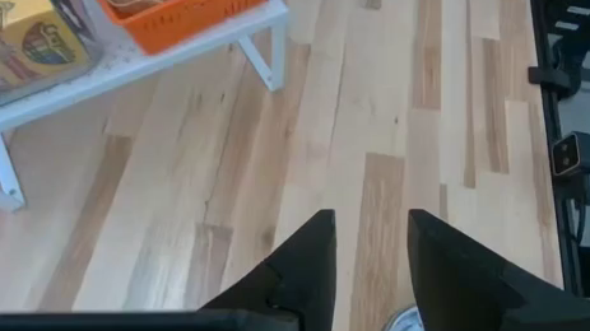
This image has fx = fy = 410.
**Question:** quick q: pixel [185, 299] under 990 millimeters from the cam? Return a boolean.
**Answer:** true

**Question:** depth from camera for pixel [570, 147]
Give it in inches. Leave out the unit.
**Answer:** 17.8

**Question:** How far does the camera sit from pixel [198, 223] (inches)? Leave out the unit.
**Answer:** 17.8

